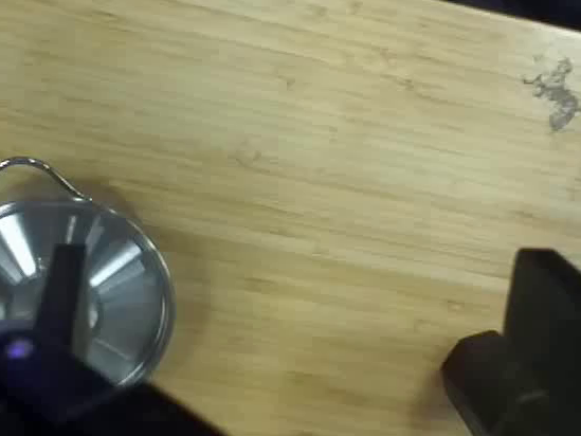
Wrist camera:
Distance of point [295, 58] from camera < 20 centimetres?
No
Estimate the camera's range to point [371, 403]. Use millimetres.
508 millimetres
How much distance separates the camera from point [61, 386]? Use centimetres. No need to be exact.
10 centimetres
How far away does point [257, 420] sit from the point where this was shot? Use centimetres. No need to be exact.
49 centimetres
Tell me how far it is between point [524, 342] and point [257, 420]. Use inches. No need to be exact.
14 inches
